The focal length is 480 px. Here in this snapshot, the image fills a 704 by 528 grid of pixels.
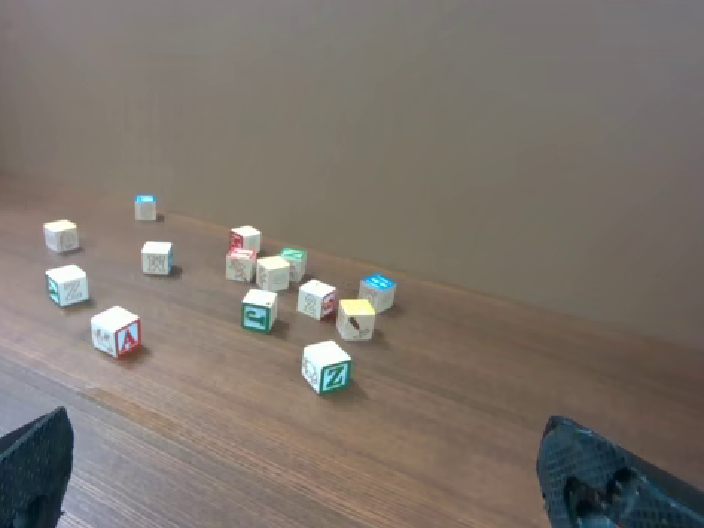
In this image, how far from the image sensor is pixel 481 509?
1.049 ft

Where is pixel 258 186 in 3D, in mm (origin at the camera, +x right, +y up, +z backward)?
(-137, 112, -689)

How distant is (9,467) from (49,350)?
389mm

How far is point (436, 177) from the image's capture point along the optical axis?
0.602 m

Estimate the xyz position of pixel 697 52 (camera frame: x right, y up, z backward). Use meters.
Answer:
(0.324, 0.200, -0.484)

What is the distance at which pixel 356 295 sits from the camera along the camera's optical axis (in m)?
0.577

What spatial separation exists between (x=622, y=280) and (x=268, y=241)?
448 mm

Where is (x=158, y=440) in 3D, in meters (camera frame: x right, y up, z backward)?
(-0.135, -0.124, -0.325)

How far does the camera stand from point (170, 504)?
11.13 inches

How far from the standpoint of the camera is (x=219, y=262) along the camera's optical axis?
0.604 m

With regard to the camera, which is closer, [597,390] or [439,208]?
[597,390]

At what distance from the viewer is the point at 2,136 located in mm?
834

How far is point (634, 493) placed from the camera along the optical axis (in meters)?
0.072

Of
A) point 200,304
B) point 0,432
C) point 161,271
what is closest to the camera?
point 0,432

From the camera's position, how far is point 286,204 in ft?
2.243

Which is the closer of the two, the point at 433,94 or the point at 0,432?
the point at 0,432

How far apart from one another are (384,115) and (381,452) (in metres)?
0.403

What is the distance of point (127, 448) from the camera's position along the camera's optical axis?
315 millimetres

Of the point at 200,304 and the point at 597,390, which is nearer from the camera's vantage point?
the point at 597,390

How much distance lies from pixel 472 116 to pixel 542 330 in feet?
0.833

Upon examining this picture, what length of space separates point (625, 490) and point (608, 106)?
21.09 inches

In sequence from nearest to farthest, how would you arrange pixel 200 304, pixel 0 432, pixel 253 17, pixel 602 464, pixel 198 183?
pixel 602 464, pixel 0 432, pixel 200 304, pixel 253 17, pixel 198 183

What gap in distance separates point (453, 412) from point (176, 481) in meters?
0.222
